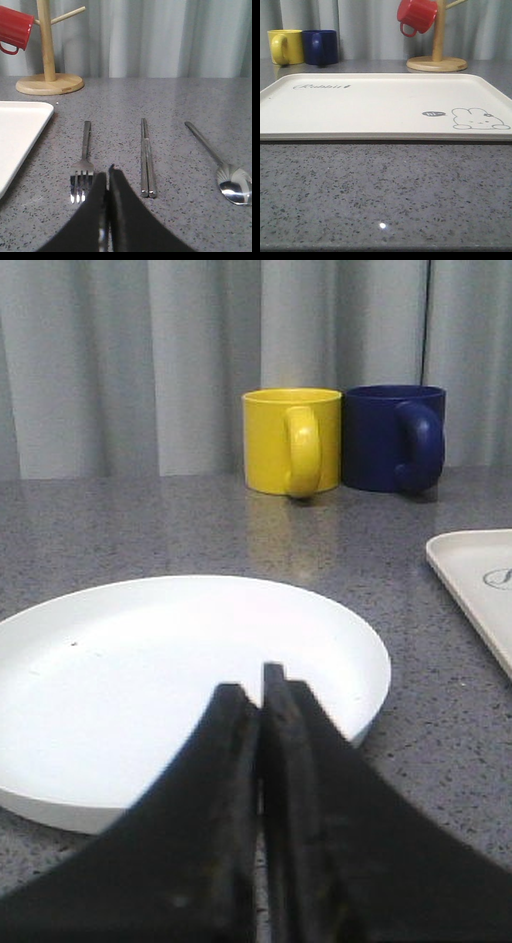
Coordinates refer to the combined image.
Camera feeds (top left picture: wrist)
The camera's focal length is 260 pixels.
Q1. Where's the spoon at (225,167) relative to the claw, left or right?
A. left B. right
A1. B

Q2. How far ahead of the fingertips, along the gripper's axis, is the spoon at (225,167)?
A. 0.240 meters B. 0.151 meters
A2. B

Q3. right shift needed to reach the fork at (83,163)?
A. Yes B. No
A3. B

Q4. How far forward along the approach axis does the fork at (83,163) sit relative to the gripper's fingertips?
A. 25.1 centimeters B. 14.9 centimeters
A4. B

